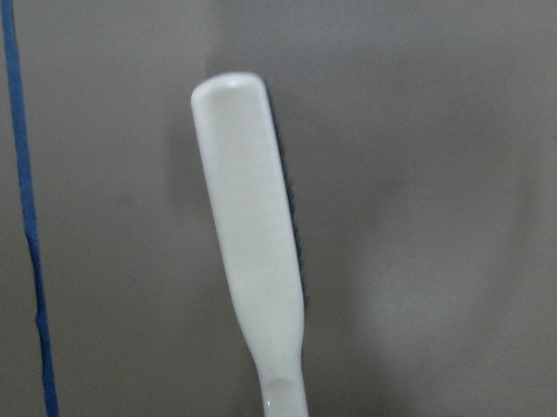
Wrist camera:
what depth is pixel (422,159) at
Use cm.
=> 25.1 cm
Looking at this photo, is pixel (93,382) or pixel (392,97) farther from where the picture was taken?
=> pixel (93,382)
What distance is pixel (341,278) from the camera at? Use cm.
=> 26.8 cm
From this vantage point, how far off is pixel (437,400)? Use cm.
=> 27.4 cm
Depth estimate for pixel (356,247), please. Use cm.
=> 26.4 cm
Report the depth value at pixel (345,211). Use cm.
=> 26.1 cm
